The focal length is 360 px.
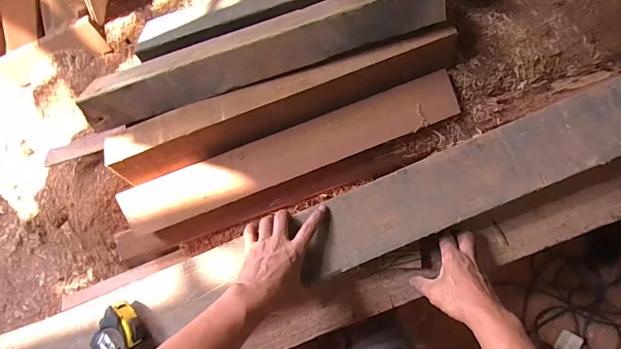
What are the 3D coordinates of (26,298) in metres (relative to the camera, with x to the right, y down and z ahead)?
(-1.024, 0.446, 1.278)

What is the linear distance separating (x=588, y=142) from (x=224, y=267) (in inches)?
23.27

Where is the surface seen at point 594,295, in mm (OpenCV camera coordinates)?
(964, 410, 1205)

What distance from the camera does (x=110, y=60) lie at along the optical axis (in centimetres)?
105.1

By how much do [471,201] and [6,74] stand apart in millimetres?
1555

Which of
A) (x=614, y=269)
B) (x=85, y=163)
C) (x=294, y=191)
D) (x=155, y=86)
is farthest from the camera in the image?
(x=614, y=269)

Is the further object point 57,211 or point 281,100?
point 57,211

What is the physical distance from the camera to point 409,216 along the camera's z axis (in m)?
0.547

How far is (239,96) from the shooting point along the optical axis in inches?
29.44

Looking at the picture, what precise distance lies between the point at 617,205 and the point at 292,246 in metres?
0.558

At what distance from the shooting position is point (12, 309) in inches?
50.56

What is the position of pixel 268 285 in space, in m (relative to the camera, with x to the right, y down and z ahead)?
(-0.057, 0.149, 0.476)

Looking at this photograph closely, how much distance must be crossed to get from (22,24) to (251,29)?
2.741 ft

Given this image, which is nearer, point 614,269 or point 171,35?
point 171,35

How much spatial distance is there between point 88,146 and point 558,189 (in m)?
1.135

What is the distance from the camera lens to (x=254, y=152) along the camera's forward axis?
30.35 inches

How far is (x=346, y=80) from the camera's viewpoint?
0.731m

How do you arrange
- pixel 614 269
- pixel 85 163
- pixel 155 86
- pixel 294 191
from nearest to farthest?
1. pixel 155 86
2. pixel 294 191
3. pixel 85 163
4. pixel 614 269

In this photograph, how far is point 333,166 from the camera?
0.836 metres

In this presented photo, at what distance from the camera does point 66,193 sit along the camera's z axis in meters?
1.041

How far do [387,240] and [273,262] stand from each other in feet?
0.584

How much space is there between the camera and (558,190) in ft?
1.993

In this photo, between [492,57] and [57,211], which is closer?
[492,57]
